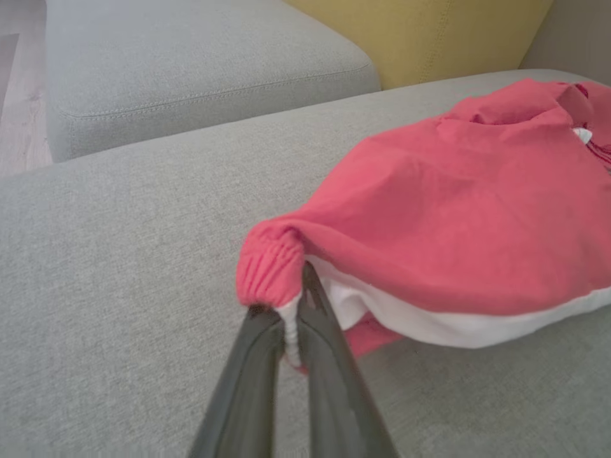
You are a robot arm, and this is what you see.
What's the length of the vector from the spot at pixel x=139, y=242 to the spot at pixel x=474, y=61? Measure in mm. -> 664 mm
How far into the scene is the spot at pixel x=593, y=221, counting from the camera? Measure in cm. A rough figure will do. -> 20 cm
